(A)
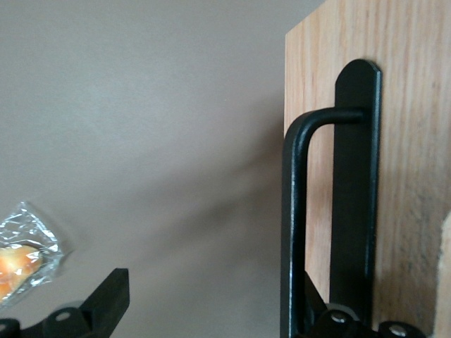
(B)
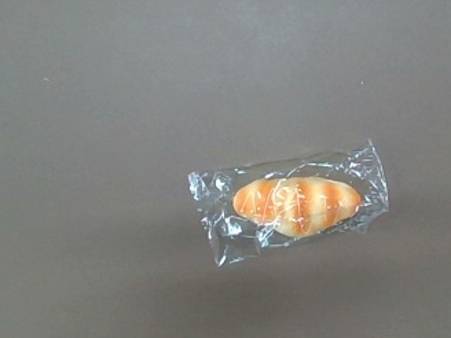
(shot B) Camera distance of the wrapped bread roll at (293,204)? 53.4 cm
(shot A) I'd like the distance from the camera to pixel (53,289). 33.3 cm
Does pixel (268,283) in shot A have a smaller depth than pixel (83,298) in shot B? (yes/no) Yes
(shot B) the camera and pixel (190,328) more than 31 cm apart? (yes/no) Yes
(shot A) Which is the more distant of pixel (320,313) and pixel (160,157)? Pixel (160,157)
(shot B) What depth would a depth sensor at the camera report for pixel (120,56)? 56.1 cm
